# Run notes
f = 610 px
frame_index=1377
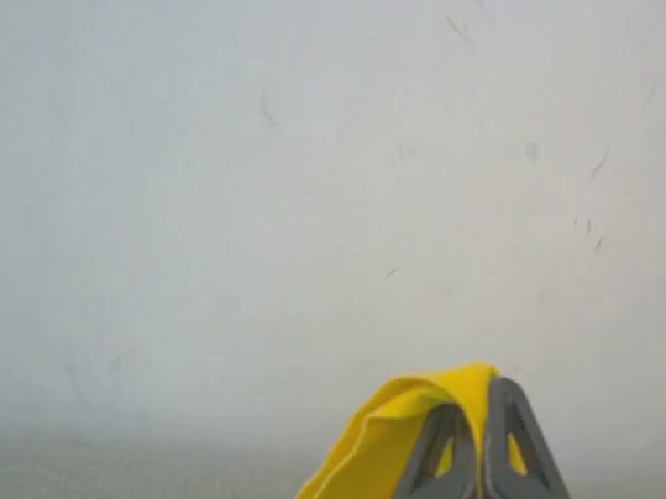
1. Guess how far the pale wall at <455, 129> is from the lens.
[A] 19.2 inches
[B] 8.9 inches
A
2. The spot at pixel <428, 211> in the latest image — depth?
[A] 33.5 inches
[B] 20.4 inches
B
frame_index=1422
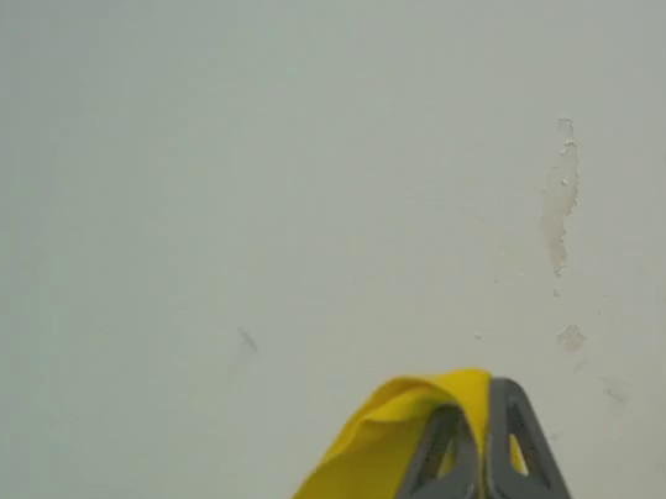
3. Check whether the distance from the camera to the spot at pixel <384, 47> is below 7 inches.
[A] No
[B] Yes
A
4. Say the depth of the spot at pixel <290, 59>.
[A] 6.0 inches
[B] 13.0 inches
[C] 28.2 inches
B
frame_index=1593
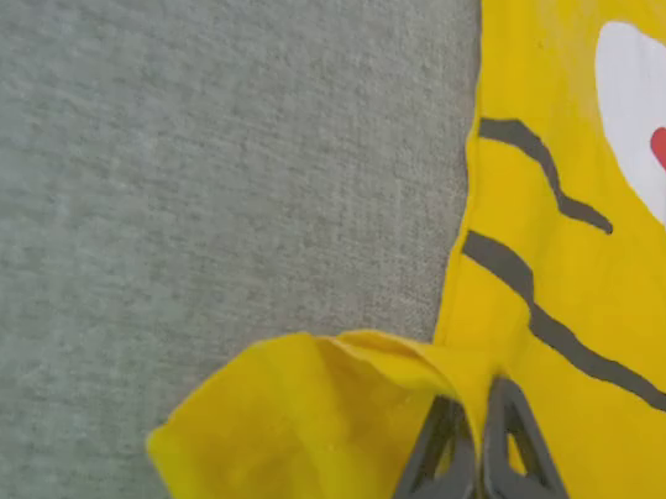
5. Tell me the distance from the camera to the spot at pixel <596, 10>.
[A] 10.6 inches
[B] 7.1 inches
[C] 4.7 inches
B
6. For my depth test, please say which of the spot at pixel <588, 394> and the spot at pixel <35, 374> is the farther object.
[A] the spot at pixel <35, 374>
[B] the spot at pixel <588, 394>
B
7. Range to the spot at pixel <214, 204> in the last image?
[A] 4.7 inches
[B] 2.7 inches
A
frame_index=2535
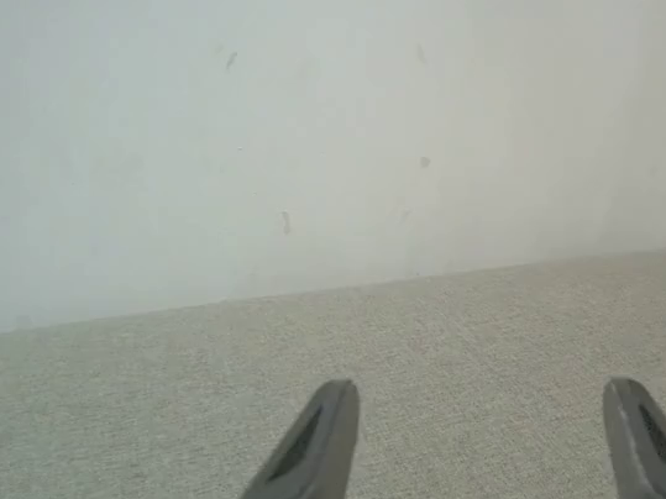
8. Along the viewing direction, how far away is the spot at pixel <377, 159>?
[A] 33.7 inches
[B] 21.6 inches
B
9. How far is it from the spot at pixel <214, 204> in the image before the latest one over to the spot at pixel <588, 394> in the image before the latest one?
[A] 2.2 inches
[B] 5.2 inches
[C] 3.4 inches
C
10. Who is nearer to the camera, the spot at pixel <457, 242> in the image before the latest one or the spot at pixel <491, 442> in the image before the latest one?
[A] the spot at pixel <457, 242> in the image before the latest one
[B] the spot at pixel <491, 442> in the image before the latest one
B
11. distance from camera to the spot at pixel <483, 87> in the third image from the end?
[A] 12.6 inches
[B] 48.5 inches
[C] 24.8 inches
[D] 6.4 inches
A
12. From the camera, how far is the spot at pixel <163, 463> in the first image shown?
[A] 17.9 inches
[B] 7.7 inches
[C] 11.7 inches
A
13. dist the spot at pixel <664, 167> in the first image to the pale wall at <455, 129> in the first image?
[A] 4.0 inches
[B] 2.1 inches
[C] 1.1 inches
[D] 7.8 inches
D
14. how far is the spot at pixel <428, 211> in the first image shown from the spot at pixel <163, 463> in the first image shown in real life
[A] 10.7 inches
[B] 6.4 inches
A
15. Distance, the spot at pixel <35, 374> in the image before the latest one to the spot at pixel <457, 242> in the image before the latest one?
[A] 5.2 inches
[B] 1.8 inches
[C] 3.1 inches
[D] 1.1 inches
C
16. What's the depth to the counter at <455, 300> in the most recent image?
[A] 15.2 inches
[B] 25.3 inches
A
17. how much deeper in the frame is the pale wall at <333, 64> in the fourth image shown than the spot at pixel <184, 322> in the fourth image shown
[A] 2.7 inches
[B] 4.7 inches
B
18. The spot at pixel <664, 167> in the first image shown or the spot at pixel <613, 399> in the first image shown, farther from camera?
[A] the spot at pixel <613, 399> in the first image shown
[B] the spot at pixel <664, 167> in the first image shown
A
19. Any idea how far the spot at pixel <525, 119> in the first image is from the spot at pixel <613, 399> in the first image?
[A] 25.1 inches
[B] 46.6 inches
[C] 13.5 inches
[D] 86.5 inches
C
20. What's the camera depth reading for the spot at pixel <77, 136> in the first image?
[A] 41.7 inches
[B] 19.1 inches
B
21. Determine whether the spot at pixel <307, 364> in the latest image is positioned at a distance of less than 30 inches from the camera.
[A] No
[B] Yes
B
